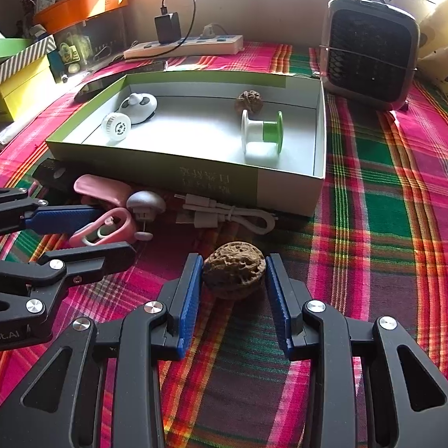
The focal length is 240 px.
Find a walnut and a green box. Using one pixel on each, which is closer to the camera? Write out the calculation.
Walnut: pixel (234, 275), depth ≈ 10.6 cm
Green box: pixel (193, 171), depth ≈ 14.9 cm
Comparison: 10.6 < 14.9
Closer to the camera: walnut
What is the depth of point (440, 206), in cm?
14.8
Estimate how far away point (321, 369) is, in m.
0.050
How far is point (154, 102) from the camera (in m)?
0.241
